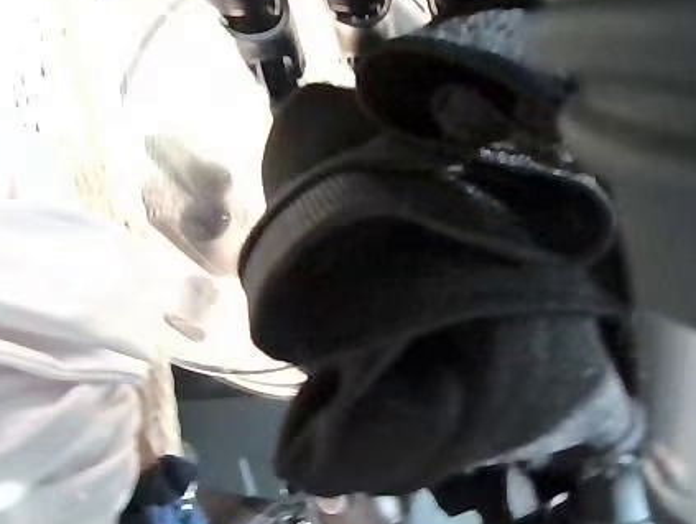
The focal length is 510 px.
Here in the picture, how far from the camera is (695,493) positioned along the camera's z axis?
0.078m

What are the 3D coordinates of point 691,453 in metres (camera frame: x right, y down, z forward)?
(0.050, 0.028, 0.072)

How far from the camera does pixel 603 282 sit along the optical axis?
0.082 meters

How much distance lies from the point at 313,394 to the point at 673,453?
5.8 centimetres

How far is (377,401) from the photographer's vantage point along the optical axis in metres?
0.088

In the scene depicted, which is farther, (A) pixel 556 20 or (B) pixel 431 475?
(B) pixel 431 475

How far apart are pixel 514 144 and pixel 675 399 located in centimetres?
4.4

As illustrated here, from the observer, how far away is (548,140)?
7.7 centimetres

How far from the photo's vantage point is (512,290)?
0.083m

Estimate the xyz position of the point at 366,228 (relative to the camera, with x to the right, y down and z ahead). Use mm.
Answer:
(3, -5, 84)

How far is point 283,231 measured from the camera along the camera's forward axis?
87mm

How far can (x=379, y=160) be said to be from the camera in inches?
3.47

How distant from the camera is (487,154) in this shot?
8.4 cm

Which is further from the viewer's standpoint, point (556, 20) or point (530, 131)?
point (530, 131)

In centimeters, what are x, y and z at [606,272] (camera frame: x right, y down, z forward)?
(4.1, 0.2, 8.0)

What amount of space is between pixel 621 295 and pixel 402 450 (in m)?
0.045

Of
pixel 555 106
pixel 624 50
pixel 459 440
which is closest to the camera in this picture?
pixel 624 50

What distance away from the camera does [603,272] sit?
80mm

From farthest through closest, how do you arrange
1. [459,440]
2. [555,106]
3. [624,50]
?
[459,440] > [555,106] > [624,50]

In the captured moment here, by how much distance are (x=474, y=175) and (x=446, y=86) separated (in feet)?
0.049

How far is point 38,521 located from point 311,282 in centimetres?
15.2

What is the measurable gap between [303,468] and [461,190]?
0.059 meters

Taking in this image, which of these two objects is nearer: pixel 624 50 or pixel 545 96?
pixel 624 50
